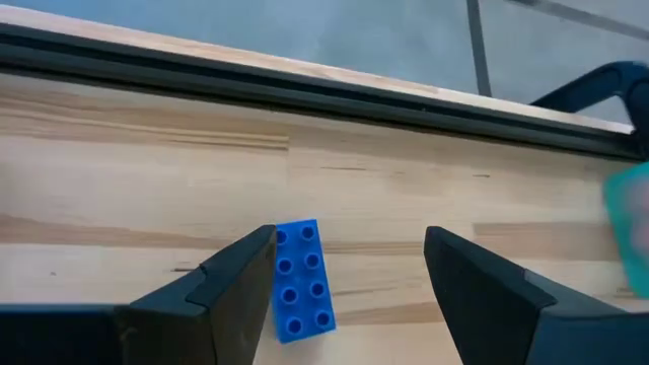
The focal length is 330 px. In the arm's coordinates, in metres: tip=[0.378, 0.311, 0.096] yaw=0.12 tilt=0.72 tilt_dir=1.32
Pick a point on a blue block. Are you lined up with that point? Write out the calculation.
Blue block: at (302, 279)
Spot straight below the gripper: (300, 263)
Error right in the image ≈ 0.002 m
Error up in the image ≈ -0.009 m
Image right, in the arm's axes = (cos(yaw), sin(yaw)) = (cos(0.12), sin(0.12)) = (0.993, 0.120)
Image up, in the arm's axes = (-sin(yaw), cos(yaw)) = (-0.120, 0.993)
Move = error right · image right + error up · image up = 0.002 · (0.993, 0.120) + (-0.009) · (-0.120, 0.993) = (0.003, -0.009) m
Target = tip + move = (0.378, 0.311) + (0.003, -0.009) = (0.381, 0.302) m
Distance to move = √(0.003² + (-0.009)²) = 0.009 m
Lined up (within 0.02 m)? 0.009 < 0.02, so yes
